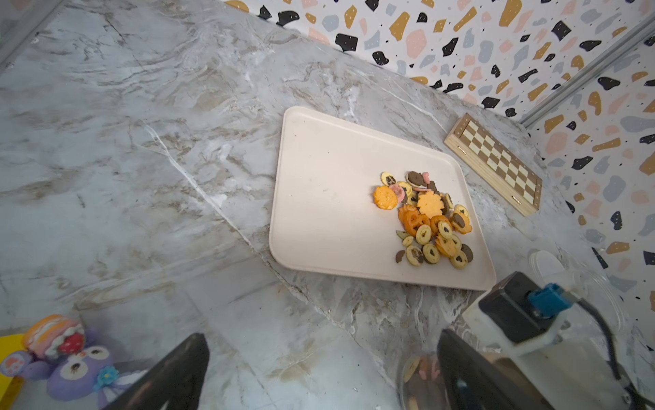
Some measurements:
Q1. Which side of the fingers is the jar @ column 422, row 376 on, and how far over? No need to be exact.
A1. That's 4 inches to the right.

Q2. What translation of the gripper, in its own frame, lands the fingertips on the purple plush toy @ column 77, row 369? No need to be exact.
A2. Looks like 7 inches to the left, 3 inches down and 2 inches forward.

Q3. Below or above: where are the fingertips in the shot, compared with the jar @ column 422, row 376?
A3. The fingertips appear above the jar @ column 422, row 376 in the shot.

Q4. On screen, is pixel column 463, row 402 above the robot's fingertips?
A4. No.

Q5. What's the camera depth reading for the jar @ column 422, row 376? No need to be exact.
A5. Its depth is about 10 inches.

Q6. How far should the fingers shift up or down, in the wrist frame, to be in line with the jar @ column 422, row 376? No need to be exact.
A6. I'd say 7 inches down.

